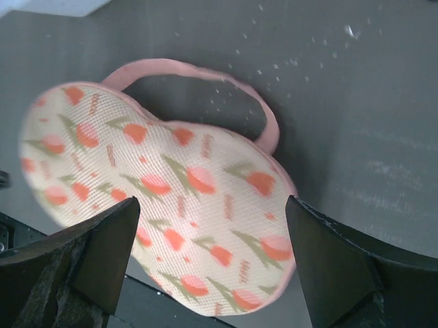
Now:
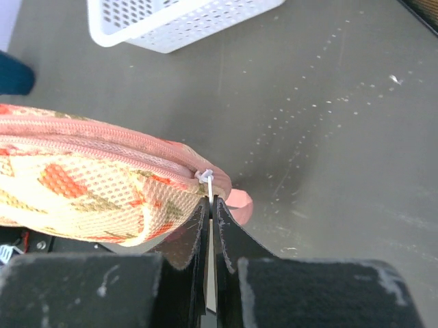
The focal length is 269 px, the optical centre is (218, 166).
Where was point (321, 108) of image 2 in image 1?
[267, 74]
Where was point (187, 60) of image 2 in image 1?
[110, 23]
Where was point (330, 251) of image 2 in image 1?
hidden
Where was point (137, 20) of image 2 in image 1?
out of view
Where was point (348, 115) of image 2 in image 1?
[298, 81]
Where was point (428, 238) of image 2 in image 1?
[386, 217]
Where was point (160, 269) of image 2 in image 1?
on the gripper
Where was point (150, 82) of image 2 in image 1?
[74, 55]
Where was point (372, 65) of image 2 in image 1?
[324, 14]
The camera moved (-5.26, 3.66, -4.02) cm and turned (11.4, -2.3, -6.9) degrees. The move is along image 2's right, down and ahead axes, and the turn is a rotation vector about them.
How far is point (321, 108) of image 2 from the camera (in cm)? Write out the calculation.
In image 1: (267, 74)
Lens distortion: small
Without the rotation = (267, 74) rotated by (-11.4, 2.3, 6.9) degrees = (283, 137)
Disparity in x = 283 - 321 = -38 px
Pixels from centre = 283 - 218 = 65 px
Depth = (focal length · move right - pixels from centre · move ahead) / disparity = (269 · (-5.26) - 65 · (-4.02)) / (-38) = (-1414.94 - (-261.3)) / (-38) = -1153.64 / (-38) = 30.4 cm
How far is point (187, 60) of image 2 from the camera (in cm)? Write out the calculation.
In image 1: (110, 23)
Lens distortion: small
Without the rotation = (110, 23) rotated by (-11.4, 2.3, 6.9) degrees = (144, 77)
Disparity in x = 144 - 187 = -43 px
Pixels from centre = 144 - 218 = -74 px
Depth = (focal length · move right - pixels from centre · move ahead) / disparity = (269 · (-5.26) - (-74) · (-4.02)) / (-43) = (-1414.94 - 297.48) / (-43) = -1712.42 / (-43) = 39.8 cm
